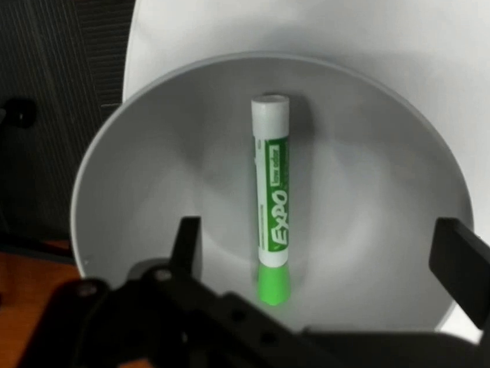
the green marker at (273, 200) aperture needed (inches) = 0.6
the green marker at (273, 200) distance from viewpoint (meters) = 0.216
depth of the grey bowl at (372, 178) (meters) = 0.226
